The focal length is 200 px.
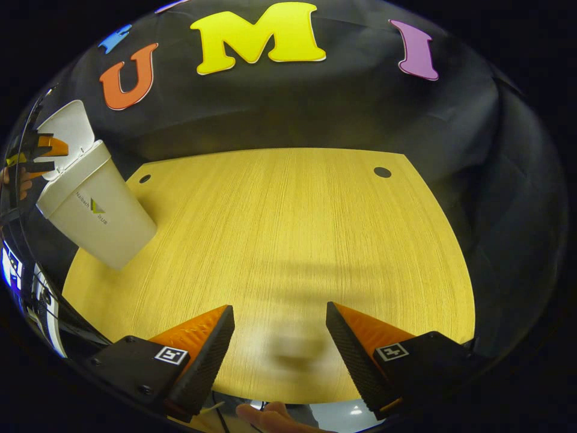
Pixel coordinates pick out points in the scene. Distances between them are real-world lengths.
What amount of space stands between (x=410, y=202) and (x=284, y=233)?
1.088 ft

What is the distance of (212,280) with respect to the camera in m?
0.31

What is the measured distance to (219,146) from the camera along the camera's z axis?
599 mm

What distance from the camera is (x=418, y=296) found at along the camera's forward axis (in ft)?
0.85

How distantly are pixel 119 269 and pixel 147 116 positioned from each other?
1.841 ft

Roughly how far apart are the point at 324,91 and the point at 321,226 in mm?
417

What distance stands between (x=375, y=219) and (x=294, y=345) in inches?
12.68

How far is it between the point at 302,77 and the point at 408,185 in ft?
1.47

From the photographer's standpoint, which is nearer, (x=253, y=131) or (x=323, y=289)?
(x=323, y=289)

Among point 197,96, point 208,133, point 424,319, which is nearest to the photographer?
point 424,319

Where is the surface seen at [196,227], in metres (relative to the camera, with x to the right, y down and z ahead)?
(-0.208, 0.026, 0.401)

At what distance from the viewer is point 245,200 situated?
452 millimetres

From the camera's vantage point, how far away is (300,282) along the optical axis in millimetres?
304

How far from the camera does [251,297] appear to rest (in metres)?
0.29

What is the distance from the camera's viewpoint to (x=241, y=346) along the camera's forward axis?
227 millimetres

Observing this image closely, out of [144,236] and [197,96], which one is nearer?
[144,236]

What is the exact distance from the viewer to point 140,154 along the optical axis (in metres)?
0.58

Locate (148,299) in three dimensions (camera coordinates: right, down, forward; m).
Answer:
(-0.278, 0.185, 0.273)

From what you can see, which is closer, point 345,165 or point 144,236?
point 144,236

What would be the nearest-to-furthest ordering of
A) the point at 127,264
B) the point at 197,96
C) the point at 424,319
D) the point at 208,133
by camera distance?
the point at 424,319
the point at 127,264
the point at 197,96
the point at 208,133

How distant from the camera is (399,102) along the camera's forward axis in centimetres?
40.6

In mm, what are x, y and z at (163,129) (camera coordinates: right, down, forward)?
(-429, -351, 504)

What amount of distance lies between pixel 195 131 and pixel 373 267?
0.67 metres
